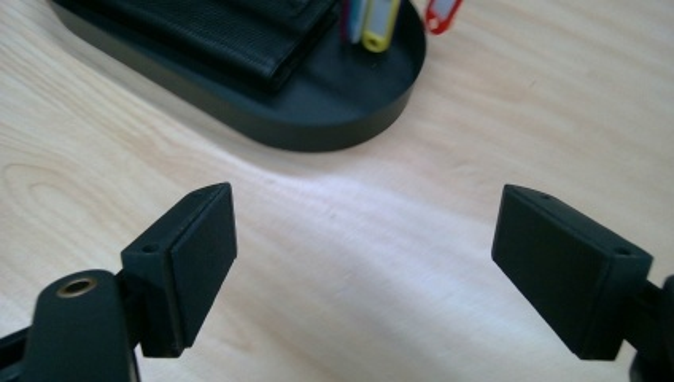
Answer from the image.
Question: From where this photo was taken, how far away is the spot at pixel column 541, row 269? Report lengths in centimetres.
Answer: 8.2 cm from the camera.

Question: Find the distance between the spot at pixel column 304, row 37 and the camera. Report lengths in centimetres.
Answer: Roughly 23.1 cm from the viewpoint.

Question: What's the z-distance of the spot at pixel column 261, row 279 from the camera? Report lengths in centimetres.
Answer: About 17.8 cm from the camera.

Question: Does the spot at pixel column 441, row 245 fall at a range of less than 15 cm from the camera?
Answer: No

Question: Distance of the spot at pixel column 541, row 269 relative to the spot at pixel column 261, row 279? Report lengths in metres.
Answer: About 0.133 m apart.

